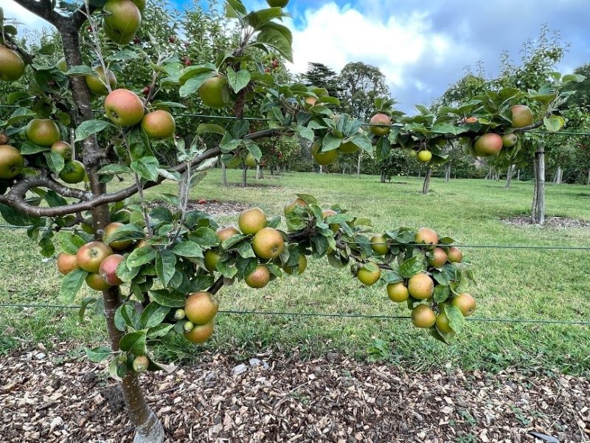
Tell me how long the tree trunk located at <539, 187> is, end to end. Tell me briefly.
I'd put the tree trunk located at <539, 187> at 2.8 ft.
What width must the gripper clear to close on the tree trunk located at <539, 187>? Tell me briefly.
Around 0.3 ft across.
